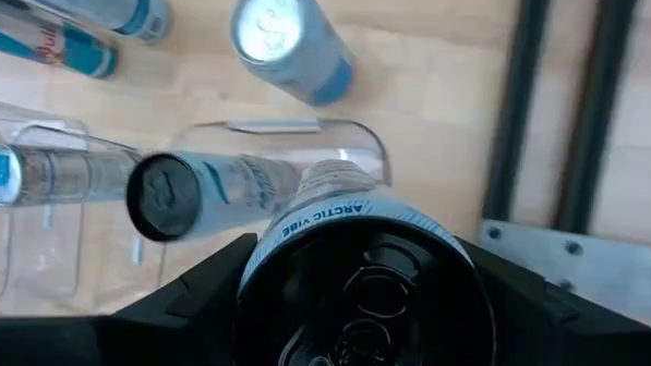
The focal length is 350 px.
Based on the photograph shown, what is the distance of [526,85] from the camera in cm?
28.3

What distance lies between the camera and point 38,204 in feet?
0.963

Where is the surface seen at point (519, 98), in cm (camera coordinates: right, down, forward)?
(15.6, -6.8, 28.5)

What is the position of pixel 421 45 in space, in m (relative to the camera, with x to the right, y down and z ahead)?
(0.086, -0.124, 0.319)

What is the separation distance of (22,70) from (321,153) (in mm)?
436

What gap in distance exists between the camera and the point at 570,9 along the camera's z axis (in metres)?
0.283

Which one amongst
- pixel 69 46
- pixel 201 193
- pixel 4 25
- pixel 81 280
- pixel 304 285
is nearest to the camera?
pixel 304 285

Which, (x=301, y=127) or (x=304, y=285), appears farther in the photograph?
(x=301, y=127)

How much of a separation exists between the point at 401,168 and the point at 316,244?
267 millimetres

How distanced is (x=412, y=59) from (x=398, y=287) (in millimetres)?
290

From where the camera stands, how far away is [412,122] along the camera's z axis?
0.324 meters

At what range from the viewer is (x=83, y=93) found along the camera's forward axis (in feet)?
1.422

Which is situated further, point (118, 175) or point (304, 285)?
point (118, 175)

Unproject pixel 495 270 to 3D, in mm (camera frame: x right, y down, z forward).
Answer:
(36, 19, 76)

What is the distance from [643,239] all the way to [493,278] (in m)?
0.287

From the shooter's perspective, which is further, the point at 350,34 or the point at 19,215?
the point at 19,215

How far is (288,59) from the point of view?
0.227 metres

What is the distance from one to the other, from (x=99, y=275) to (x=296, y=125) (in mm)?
318

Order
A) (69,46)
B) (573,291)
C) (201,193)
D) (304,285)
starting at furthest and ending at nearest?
(69,46), (573,291), (201,193), (304,285)

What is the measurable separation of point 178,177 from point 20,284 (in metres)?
0.458

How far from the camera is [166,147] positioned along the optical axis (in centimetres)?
40.1

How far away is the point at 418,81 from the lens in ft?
1.053

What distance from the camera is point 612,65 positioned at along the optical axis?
26.4cm
